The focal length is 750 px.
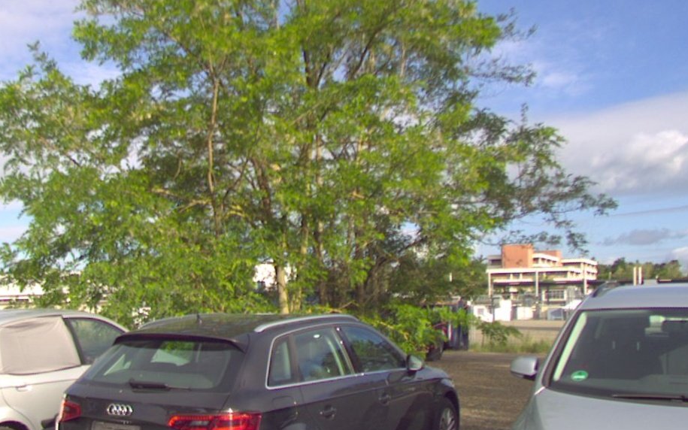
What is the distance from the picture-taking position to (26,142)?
10.2m

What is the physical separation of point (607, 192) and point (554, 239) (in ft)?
4.00

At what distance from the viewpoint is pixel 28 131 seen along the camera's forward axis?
32.1 feet

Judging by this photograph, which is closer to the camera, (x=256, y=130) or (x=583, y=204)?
(x=256, y=130)

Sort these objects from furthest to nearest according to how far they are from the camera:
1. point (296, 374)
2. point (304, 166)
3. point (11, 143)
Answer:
point (304, 166), point (11, 143), point (296, 374)

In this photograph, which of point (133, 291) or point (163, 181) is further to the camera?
point (163, 181)

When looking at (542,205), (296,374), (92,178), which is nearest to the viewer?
(296,374)

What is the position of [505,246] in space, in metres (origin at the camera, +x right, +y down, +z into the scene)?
(2.91, 0.60, 14.70)

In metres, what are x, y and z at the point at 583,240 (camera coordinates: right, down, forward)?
(4.61, 0.54, 15.99)

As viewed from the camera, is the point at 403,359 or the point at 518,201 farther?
the point at 518,201

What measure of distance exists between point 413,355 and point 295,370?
180 centimetres

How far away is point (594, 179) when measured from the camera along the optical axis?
1592 centimetres

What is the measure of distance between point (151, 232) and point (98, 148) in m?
2.04

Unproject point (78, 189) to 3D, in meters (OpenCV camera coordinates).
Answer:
(-3.38, -0.35, 9.24)

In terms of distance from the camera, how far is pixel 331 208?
11.6 meters

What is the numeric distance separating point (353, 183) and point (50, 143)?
443cm

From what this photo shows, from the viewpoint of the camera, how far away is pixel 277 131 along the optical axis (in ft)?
30.4

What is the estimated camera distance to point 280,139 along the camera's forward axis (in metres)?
10.3

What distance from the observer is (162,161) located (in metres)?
11.9

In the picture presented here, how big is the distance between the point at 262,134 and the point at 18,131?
3.34 metres

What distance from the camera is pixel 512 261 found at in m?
15.0

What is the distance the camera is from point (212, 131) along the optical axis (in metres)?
10.9

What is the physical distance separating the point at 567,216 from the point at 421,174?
14.9 ft
